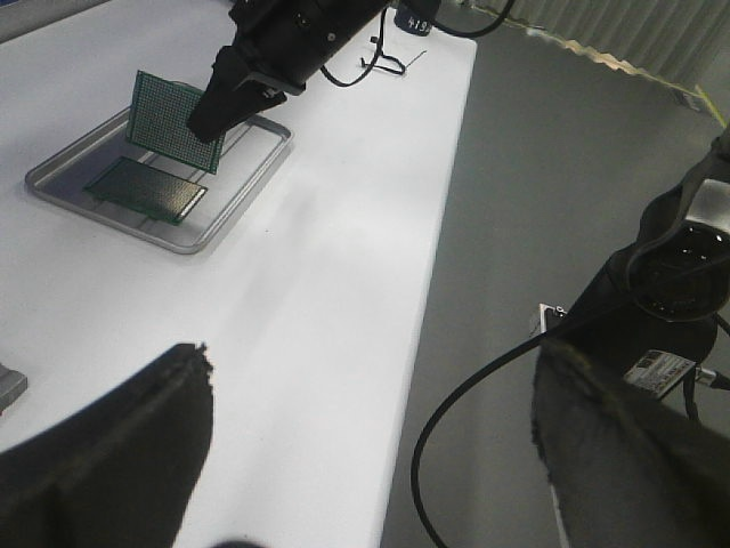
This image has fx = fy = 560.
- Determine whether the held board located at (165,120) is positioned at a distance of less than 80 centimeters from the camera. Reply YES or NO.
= YES
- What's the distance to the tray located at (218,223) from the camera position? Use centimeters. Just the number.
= 46.3
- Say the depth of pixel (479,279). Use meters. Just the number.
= 1.585
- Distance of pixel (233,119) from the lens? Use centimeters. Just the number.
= 42.9
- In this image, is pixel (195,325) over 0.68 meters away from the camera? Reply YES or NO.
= NO
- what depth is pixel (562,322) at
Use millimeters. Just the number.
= 451
